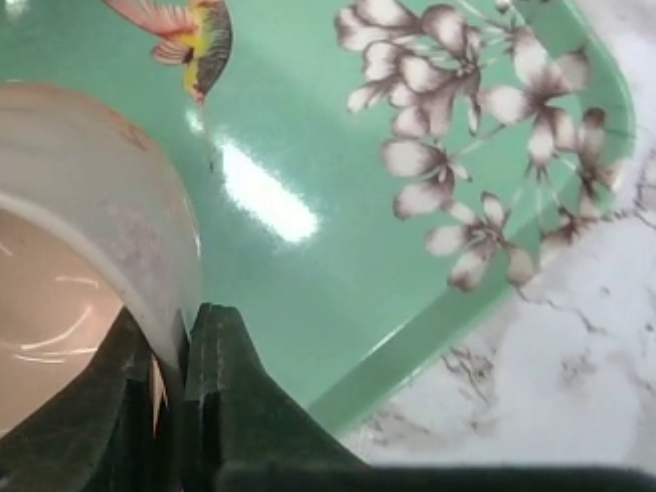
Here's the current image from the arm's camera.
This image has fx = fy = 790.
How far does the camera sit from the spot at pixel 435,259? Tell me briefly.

31.5 cm.

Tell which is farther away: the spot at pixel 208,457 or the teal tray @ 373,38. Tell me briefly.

I think the teal tray @ 373,38.

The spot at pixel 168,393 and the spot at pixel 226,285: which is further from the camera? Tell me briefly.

The spot at pixel 226,285 is the more distant one.

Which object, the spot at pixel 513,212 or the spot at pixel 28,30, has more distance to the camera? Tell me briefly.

the spot at pixel 513,212

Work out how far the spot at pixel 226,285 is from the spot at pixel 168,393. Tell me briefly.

I get 18.4 cm.

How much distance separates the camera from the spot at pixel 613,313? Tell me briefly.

It's roughly 34.2 cm from the lens.

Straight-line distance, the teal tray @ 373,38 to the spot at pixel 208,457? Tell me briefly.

Best guess: 23.3 cm.

